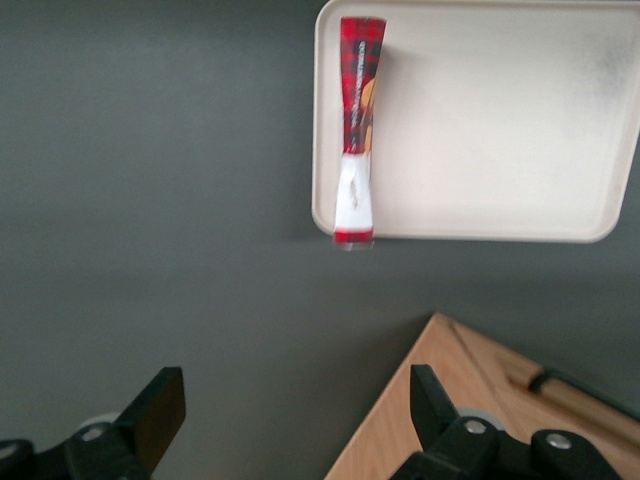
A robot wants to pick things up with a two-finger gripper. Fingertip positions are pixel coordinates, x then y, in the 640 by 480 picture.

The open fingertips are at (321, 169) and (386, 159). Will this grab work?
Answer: Yes

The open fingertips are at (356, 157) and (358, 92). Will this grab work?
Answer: No

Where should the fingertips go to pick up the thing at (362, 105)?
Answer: [[332, 138], [380, 140]]

